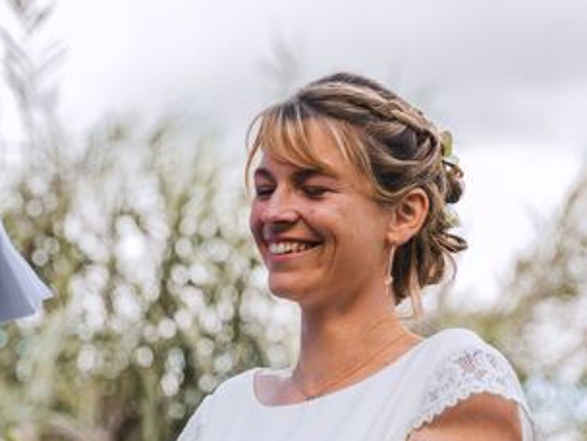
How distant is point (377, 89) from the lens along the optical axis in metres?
3.49

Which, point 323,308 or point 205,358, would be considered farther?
point 205,358

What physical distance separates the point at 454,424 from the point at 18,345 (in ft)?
19.1

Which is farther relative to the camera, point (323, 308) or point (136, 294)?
point (136, 294)

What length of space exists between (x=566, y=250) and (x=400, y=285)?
21.5ft

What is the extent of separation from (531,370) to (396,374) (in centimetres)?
665

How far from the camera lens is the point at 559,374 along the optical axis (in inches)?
393

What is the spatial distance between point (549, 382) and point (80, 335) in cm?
265

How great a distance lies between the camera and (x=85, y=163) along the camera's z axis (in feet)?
30.3

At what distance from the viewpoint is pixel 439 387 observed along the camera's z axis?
10.2 feet

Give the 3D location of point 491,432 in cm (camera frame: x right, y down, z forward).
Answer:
(33, 35, 306)

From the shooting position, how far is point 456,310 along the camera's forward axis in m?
9.67

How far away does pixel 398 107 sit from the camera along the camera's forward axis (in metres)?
3.46

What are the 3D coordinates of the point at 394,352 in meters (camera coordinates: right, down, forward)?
(0.19, 0.24, 3.37)

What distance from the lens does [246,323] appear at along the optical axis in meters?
8.71

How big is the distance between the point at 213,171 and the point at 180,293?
720 mm

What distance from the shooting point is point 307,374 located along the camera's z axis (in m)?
3.49

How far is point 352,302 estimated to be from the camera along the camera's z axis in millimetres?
3432

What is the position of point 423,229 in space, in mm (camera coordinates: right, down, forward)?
(246, 16, 3494)

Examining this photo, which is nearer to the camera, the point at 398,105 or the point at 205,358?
the point at 398,105

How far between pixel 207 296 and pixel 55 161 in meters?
1.07
